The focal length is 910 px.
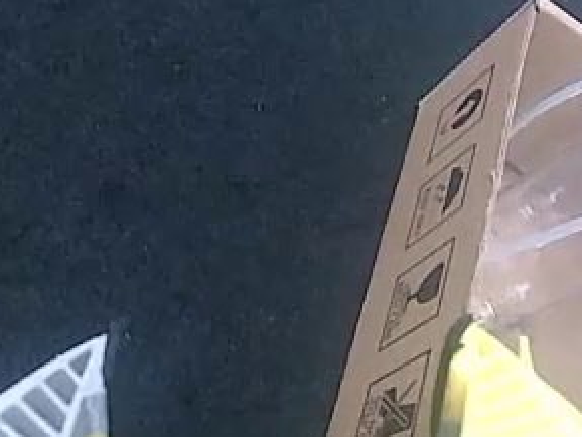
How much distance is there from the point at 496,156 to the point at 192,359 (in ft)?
0.27

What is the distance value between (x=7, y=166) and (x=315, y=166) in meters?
0.09

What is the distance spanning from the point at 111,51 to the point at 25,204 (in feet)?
0.18

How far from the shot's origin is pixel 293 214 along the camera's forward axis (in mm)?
242

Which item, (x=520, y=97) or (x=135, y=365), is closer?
(x=135, y=365)

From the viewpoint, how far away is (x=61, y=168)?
0.696 feet

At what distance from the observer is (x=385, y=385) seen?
0.20m

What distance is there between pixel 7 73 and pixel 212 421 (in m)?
0.10

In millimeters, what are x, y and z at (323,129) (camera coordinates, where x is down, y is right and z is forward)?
(-25, 9, 263)

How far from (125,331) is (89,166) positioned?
0.138 ft

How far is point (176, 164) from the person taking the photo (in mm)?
230

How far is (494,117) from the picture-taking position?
0.23 meters

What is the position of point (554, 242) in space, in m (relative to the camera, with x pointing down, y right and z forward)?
(0.006, 0.063, 0.226)

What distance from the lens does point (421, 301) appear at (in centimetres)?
20.8

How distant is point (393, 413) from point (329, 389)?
0.03m

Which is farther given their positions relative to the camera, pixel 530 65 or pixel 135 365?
pixel 530 65

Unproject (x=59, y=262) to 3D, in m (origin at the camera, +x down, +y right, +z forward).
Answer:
(0.010, -0.052, 0.201)

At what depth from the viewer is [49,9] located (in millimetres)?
231

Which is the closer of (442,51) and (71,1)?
(71,1)

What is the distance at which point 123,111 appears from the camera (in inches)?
9.02

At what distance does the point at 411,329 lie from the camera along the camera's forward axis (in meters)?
0.20
